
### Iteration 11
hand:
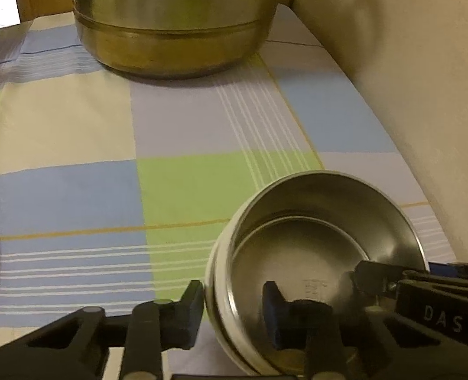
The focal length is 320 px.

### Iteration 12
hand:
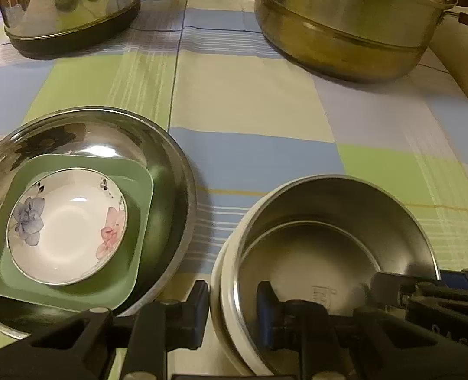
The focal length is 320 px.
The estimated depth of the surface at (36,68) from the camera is 359mm.
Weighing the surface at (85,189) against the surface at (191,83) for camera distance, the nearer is the surface at (85,189).
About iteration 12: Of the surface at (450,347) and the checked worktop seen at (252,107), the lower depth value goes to the surface at (450,347).
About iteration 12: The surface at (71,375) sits 54mm from the camera.
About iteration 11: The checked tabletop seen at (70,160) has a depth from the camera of 267mm.
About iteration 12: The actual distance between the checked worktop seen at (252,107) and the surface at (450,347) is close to 305mm.
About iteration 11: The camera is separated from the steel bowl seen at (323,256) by 189mm.
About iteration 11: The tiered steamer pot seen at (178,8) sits 267mm from the camera.
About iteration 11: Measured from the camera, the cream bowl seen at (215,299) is 138mm away.
